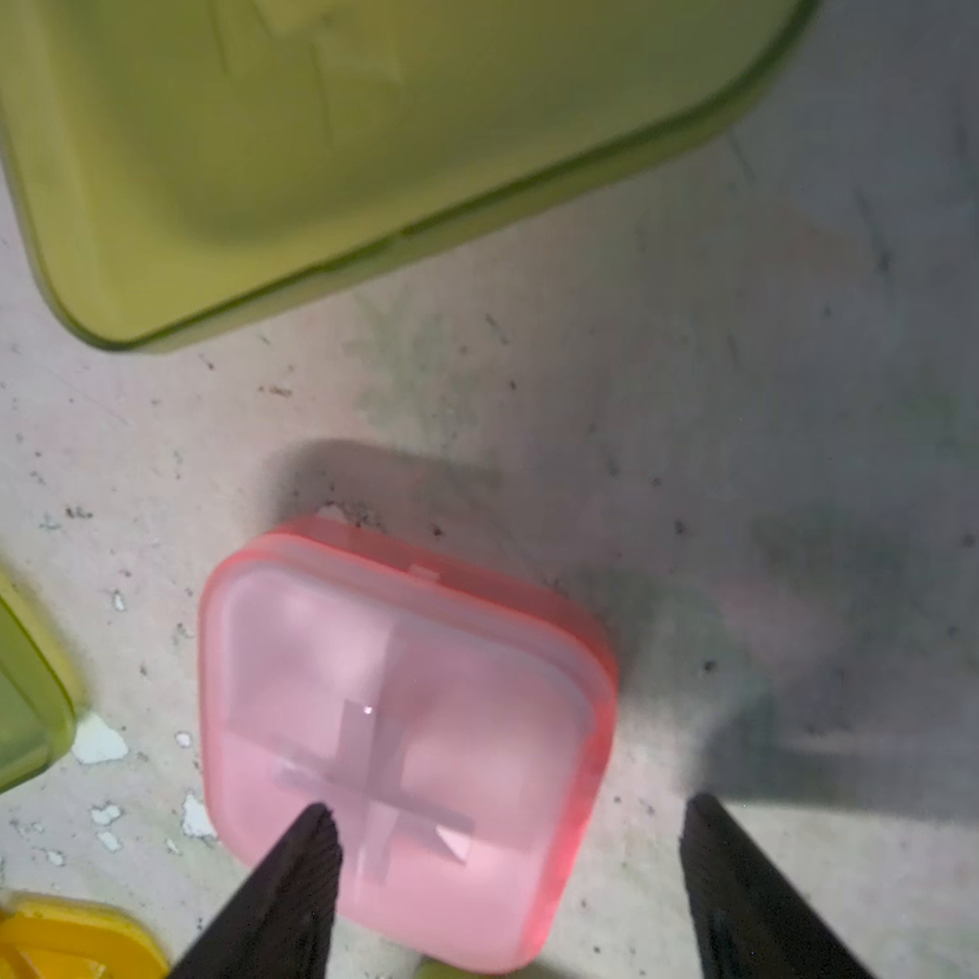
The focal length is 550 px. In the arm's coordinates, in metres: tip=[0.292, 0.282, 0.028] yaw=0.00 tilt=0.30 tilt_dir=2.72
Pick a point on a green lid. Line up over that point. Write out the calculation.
Green lid: at (249, 151)
Spot straight below the gripper: (500, 819)
Gap right in the image ≈ -0.042 m
Gap up in the image ≈ 0.098 m
Image right, in the arm's axes = (cos(yaw), sin(yaw)) = (cos(0.00), sin(0.00)) = (1.000, 0.000)
Image up, in the arm's axes = (-sin(yaw), cos(yaw)) = (0.000, 1.000)
Move = gap right * image right + gap up * image up = -0.042 * (1.000, 0.000) + 0.098 * (0.000, 1.000) = (-0.042, 0.098) m
New position = tip + move = (0.292, 0.282) + (-0.042, 0.098) = (0.250, 0.380) m
Distance to move = sqrt((-0.042)^2 + 0.098^2) = 0.107 m
Already lined up (within 0.02 m)? 0.107 >= 0.02, so no
